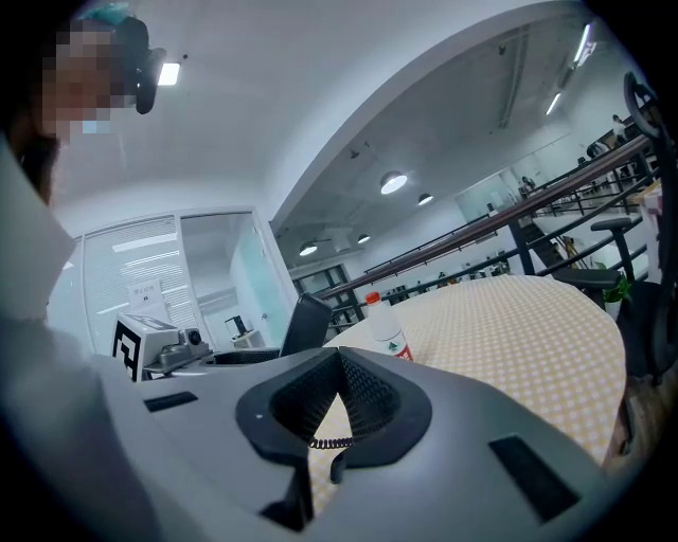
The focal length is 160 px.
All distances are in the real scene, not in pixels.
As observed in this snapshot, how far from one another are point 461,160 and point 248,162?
575.7cm

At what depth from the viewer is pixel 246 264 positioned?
1902mm

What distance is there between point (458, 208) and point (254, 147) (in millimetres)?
6353

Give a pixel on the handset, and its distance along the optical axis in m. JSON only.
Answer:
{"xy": [303, 324], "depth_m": 0.123}

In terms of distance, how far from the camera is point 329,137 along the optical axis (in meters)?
1.14

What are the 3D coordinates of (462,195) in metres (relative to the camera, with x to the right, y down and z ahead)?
(4.584, -2.741, 4.759)

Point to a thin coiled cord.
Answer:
(318, 441)

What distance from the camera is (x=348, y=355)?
3.74 inches

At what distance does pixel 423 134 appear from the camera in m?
2.78

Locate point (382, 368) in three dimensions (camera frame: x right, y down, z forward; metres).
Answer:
(0.023, 0.053, 0.075)

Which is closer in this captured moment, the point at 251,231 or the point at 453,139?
the point at 251,231

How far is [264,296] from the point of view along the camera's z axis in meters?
2.03

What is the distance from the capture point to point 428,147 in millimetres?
3204

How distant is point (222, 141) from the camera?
1.62 metres

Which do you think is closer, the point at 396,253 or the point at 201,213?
the point at 201,213

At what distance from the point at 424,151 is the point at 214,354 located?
5.08m

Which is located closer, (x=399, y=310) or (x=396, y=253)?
(x=399, y=310)

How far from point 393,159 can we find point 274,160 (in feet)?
9.67

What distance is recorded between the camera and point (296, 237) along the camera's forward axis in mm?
5032
